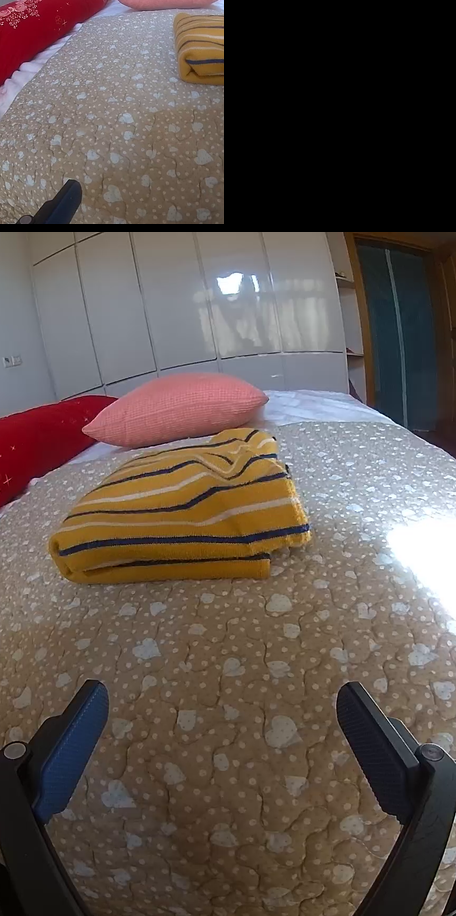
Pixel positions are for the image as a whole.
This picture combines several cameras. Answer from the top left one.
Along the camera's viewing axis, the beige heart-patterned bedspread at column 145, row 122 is 21.1 cm out.
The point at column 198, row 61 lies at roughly 20.5 cm from the camera.
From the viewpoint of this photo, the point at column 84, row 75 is 34.1 cm away.
